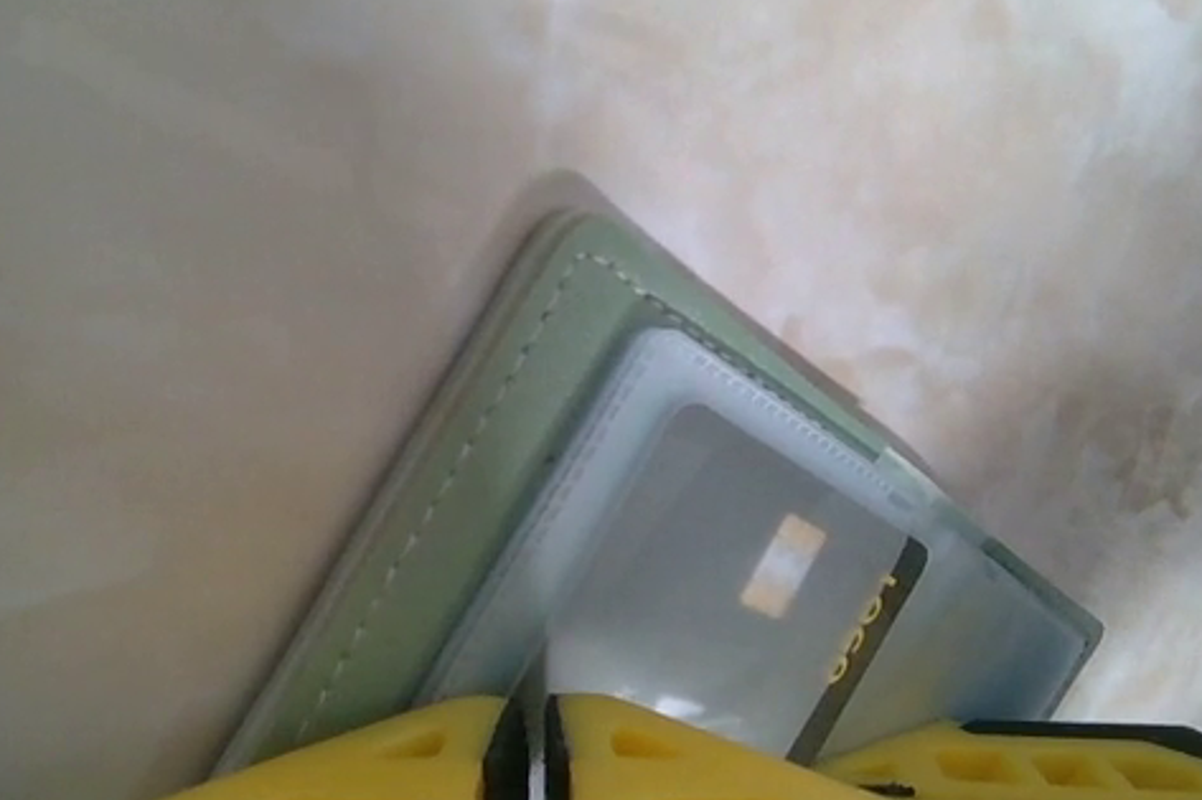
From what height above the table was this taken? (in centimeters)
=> 6.6 cm
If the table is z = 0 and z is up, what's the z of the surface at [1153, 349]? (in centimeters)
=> 0.0 cm
